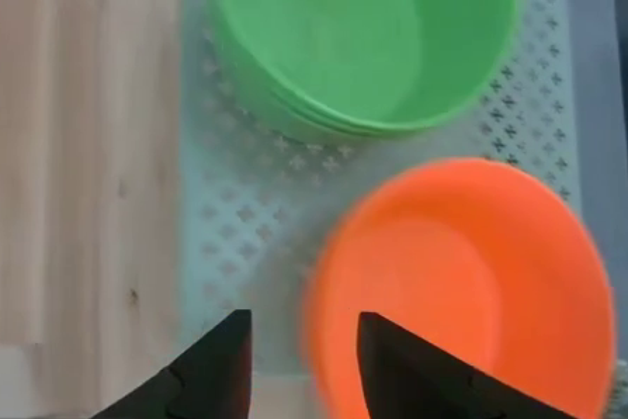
**Before grasping the green bowl at (x=374, y=63), what lateral and vertical alignment move is needed? No need to be exact.**
Right by 42 mm; up by 63 mm.

**Right or left: which way to slide the gripper toward the orange bowl at (x=461, y=255)?**
Right.

**What's the camera depth reading for the green bowl at (x=374, y=63)? No need to be exact.**
207 mm.

**Does the TCP fall short of the orange bowl at (x=461, y=255) after 240 mm along its heading? Reply YES or NO.**
NO.

